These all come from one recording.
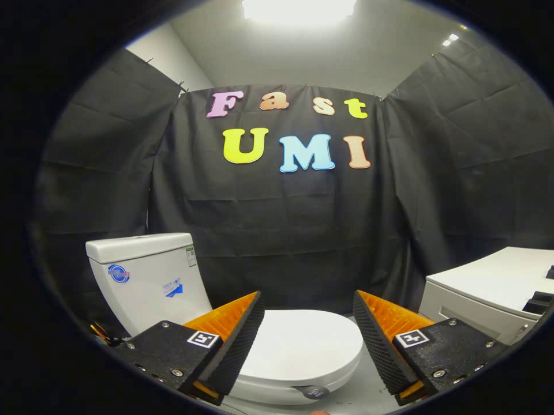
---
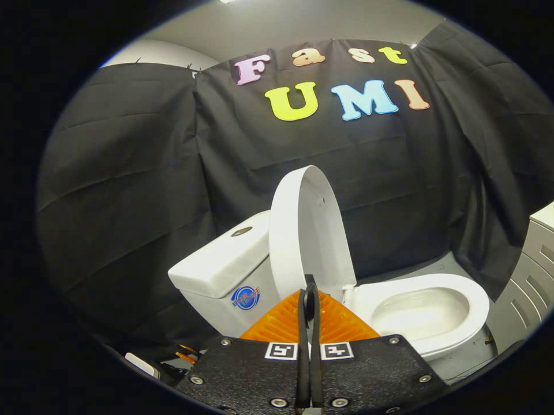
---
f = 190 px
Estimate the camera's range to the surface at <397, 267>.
100.7 centimeters.
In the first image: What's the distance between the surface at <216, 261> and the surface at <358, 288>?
96.6 centimeters.
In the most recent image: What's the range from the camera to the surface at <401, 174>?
93.5 centimeters.
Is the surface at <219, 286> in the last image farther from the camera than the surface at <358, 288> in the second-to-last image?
No.
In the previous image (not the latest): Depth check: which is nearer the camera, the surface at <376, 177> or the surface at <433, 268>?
The surface at <433, 268>.
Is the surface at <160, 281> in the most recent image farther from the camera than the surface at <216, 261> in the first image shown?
No.
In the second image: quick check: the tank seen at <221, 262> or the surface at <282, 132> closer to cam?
The tank seen at <221, 262>.
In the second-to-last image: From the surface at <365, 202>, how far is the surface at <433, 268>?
68.3 centimeters.
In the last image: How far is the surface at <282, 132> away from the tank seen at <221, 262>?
101.8 centimeters.
